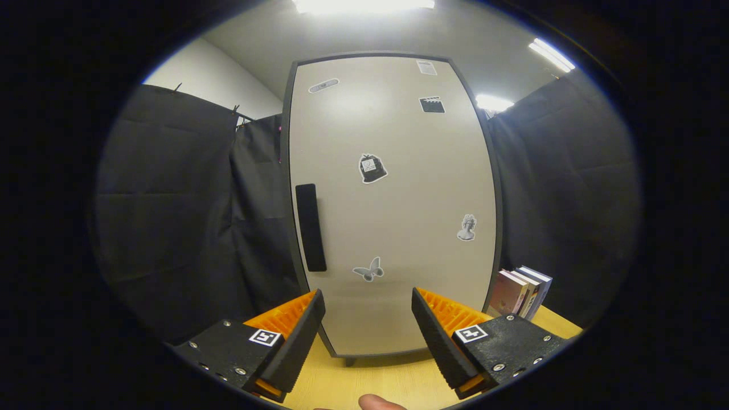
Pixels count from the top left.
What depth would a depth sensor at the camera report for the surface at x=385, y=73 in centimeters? 26.2 cm
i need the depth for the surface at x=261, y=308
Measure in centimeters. 87.5 cm
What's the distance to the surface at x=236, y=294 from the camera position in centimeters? 83.6 cm
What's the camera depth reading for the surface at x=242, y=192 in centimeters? 97.3 cm
